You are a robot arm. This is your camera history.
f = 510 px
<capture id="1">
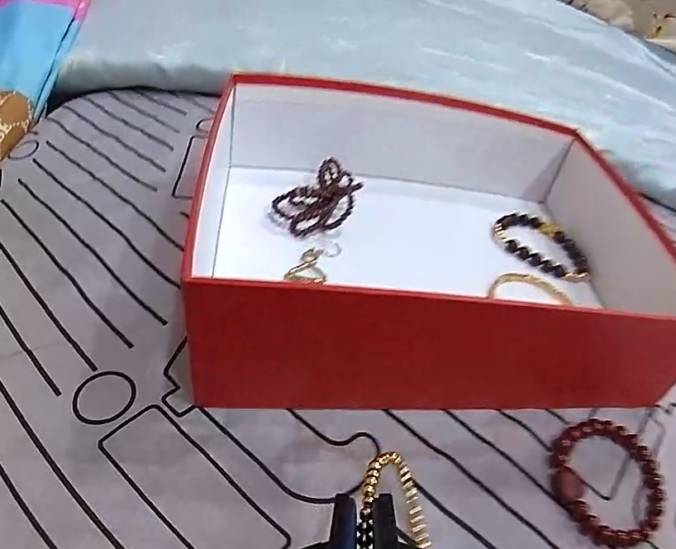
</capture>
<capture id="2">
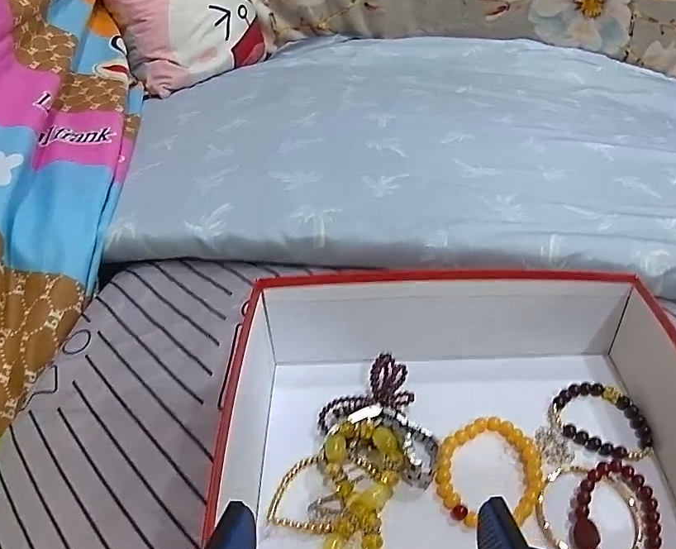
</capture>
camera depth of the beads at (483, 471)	23.5 centimeters
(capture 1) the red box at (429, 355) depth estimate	17.3 centimeters
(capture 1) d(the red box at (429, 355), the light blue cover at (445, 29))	53.5 centimeters
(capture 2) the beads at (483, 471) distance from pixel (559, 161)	37.7 centimeters
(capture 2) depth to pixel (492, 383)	28.7 centimeters
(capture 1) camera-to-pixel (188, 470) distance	16.4 centimeters
